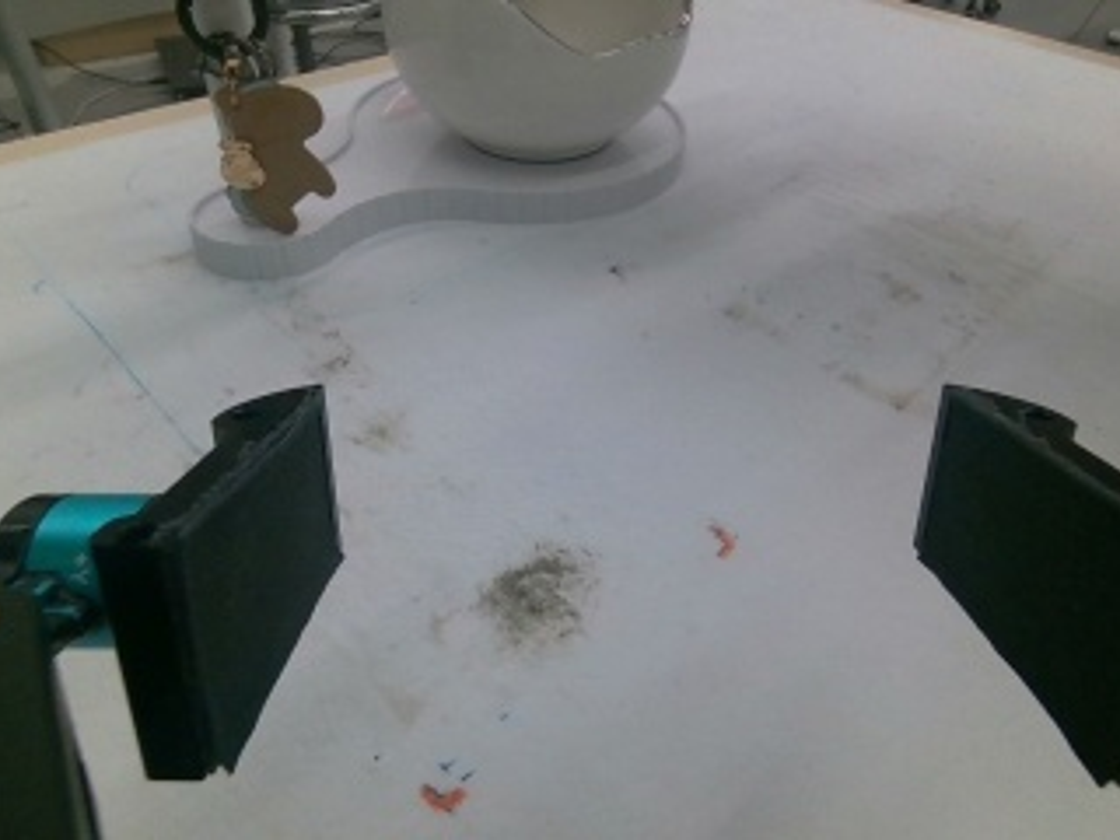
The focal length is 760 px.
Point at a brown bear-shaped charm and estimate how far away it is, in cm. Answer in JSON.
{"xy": [274, 113], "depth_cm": 26.1}
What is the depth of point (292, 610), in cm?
8.8
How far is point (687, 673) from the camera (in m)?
0.181
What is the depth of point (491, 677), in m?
0.178
